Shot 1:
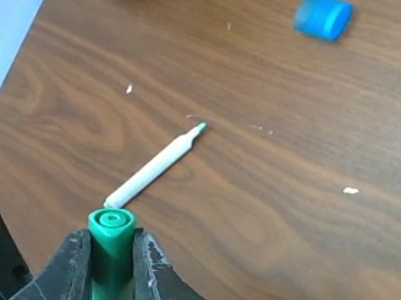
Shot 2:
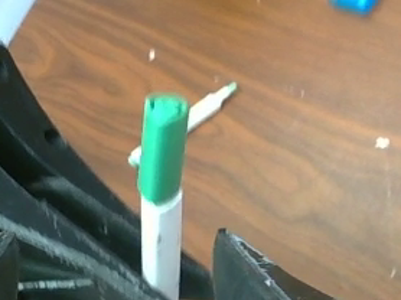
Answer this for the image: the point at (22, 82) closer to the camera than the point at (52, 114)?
yep

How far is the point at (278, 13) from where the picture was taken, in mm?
485 mm

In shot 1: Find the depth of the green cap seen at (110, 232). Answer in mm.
135 mm

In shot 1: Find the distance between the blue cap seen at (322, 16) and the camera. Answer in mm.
389 mm

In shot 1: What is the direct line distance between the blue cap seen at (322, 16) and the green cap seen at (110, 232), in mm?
293 mm

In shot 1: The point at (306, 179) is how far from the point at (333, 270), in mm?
61 mm

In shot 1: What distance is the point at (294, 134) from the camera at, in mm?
392 mm

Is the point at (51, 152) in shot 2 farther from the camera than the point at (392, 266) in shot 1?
nope

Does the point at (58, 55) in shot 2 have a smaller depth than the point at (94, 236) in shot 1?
nope

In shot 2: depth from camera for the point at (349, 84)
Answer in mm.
431 mm

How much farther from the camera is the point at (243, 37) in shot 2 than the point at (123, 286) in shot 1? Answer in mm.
352 mm

